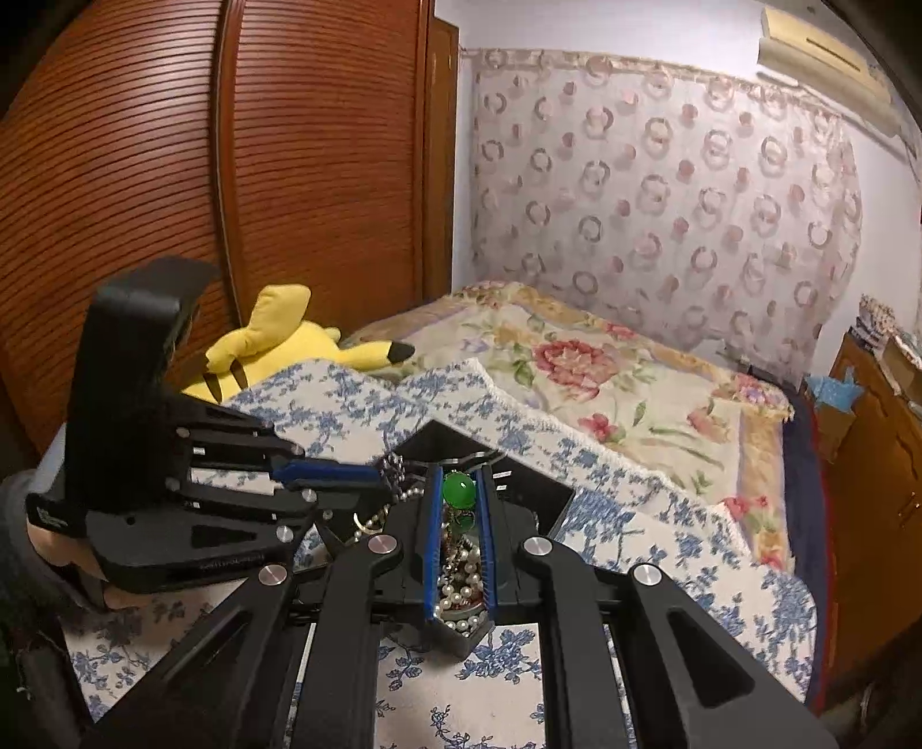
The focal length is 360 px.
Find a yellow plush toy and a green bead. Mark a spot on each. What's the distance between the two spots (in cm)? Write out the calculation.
Yellow plush toy: at (288, 340), depth ≈ 64.9 cm
Green bead: at (460, 490), depth ≈ 11.6 cm
Offset in the image plane ≈ 36.5 cm
Depth offset = 64.9 - 11.6 = 53.3 cm
Straight-line distance = √(offset in the image plane² + depth offset²) = √(36.5² + 53.3²) = 64.6 cm
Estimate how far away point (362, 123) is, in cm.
82.8
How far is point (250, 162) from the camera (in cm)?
62.2
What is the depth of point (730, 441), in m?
0.732
